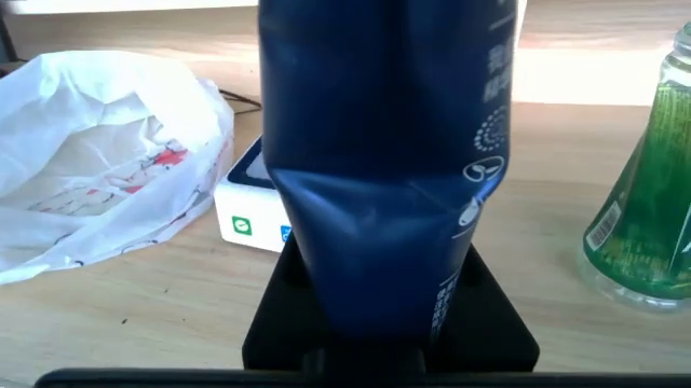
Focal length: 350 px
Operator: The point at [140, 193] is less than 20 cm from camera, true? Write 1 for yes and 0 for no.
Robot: 0
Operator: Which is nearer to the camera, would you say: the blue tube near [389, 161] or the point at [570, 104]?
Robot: the blue tube near [389, 161]
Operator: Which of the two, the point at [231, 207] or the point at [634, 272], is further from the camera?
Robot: the point at [231, 207]
